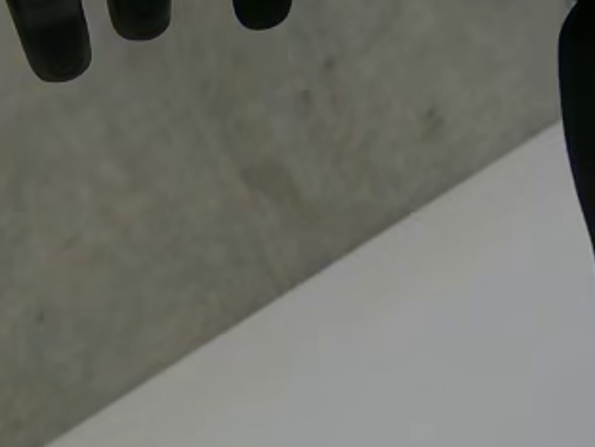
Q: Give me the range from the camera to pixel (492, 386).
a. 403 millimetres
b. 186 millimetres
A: a.
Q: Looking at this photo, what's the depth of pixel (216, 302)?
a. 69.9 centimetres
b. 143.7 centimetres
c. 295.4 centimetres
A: a.
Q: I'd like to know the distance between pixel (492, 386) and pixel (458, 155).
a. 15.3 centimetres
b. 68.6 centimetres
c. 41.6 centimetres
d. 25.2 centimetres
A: c.
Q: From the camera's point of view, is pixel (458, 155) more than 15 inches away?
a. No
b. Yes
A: b.
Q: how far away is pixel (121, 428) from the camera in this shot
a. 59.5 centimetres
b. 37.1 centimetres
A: a.
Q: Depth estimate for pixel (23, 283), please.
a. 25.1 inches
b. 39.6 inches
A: a.
